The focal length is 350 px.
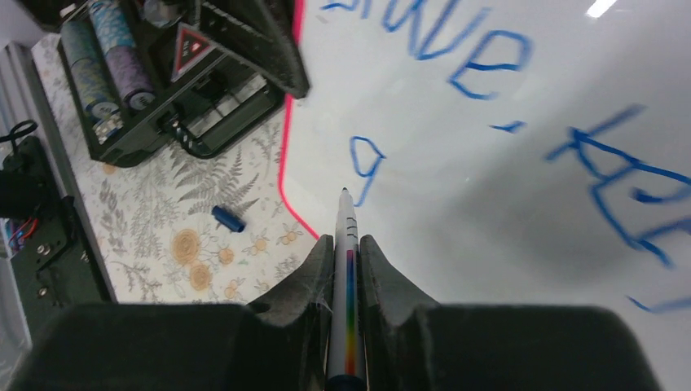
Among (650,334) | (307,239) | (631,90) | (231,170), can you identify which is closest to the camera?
(631,90)

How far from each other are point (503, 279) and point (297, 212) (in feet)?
0.62

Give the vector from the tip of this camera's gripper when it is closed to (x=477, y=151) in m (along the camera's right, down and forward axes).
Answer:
(0.060, -0.041, 0.012)

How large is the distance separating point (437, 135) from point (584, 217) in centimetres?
7.2

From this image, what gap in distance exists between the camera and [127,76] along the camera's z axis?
0.38 m

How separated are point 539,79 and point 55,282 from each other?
0.57 metres

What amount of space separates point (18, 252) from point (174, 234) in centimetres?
26.5

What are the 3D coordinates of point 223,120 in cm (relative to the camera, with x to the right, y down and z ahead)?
(-13.6, -8.6, 38.0)

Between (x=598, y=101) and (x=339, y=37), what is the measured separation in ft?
0.41

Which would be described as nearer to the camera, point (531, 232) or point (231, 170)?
point (531, 232)

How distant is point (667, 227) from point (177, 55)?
1.426 ft

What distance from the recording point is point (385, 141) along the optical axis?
0.20m

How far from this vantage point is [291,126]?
26.1 centimetres

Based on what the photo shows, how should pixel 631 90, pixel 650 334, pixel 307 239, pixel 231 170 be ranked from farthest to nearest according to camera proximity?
1. pixel 231 170
2. pixel 307 239
3. pixel 650 334
4. pixel 631 90

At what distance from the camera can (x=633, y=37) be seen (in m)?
0.10

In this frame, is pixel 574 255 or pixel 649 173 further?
pixel 574 255

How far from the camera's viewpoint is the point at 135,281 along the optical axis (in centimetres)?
41.2

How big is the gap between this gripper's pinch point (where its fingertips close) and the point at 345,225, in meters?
0.008

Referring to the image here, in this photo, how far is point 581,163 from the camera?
13.2 centimetres

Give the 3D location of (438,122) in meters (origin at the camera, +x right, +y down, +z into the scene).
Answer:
(0.043, -0.037, 0.169)

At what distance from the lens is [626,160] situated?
121 mm

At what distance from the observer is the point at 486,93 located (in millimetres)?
145

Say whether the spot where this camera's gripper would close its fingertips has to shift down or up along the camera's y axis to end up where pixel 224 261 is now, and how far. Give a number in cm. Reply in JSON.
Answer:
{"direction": "down", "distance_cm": 4.7}

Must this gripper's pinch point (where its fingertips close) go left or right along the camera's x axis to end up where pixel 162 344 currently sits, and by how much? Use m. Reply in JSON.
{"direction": "left", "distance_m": 0.016}

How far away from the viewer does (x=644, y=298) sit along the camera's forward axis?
13.9 centimetres

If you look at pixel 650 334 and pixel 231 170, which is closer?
pixel 650 334

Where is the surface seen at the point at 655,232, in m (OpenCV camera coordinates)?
(0.110, 0.012, 0.125)
